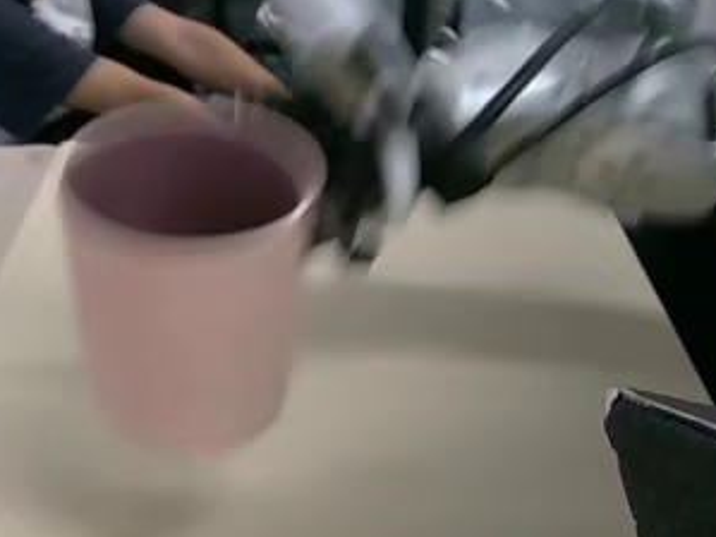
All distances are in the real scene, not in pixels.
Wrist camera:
- Measure point (645, 159) to point (178, 514), straight line.
- about 24.3 cm
- Estimate the camera's range to point (645, 159).
- about 40.6 cm
- How far into the scene is point (671, 449), counting from the camera?
- about 9.5 cm
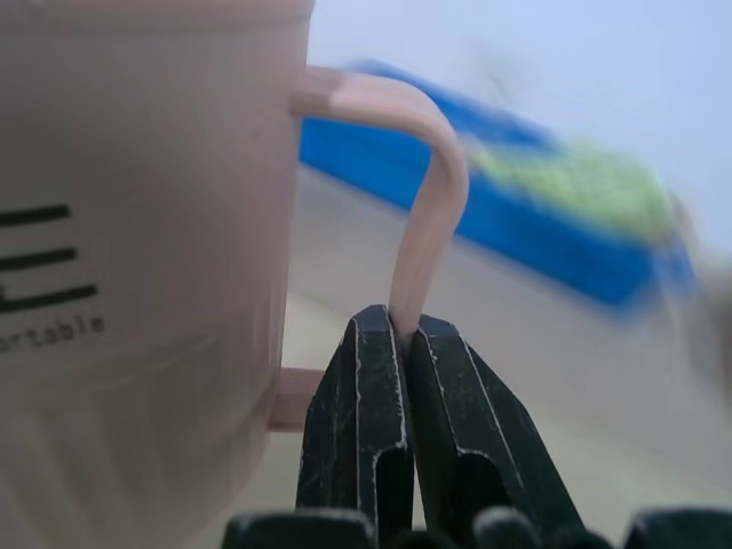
- Measure point (260, 379) to point (533, 428), straight line.
- about 5.3 cm
- Estimate the camera's range to point (16, 251).
- about 6.5 cm
- How far into the scene is point (418, 108), counting from the camera?
- about 6.6 cm
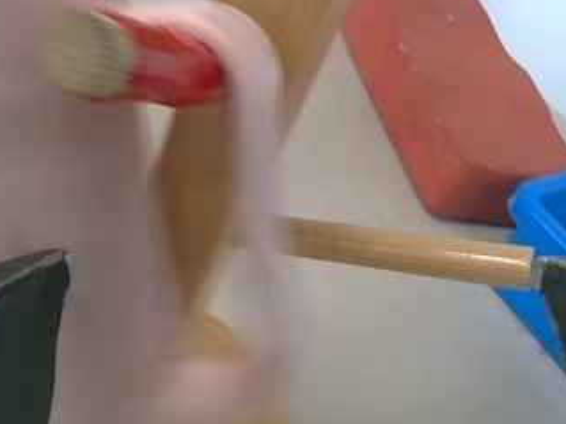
- Measure point (103, 20) to point (533, 227), straight line.
- about 30.5 cm
- Estimate the camera's range to point (391, 139).
- about 45.4 cm
- How far into the scene is point (259, 7), counting from the camera?
- about 12.5 cm
